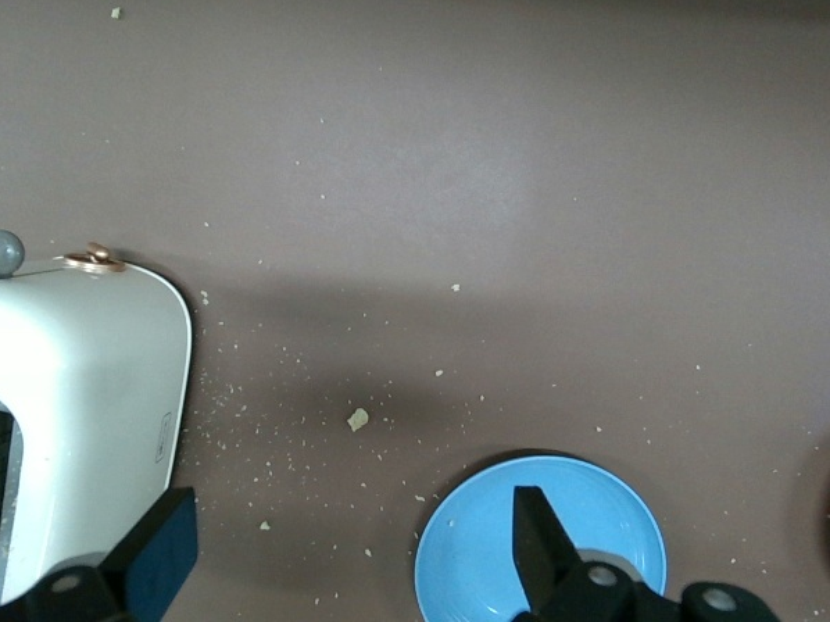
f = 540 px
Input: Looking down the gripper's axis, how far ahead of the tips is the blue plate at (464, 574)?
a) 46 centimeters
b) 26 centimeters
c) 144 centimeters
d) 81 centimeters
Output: b
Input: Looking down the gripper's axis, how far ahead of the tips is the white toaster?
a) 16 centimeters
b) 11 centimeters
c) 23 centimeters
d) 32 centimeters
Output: b
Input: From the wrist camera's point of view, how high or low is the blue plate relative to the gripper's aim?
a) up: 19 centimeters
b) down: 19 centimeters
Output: b
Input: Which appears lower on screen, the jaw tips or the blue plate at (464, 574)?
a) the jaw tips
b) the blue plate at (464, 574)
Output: b
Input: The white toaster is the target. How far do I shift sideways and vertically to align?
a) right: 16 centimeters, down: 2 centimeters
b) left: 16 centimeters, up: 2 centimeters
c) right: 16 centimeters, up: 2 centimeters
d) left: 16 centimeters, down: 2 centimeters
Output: b
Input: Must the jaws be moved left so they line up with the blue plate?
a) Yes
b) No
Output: b
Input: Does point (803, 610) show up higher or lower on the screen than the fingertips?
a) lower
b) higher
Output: a
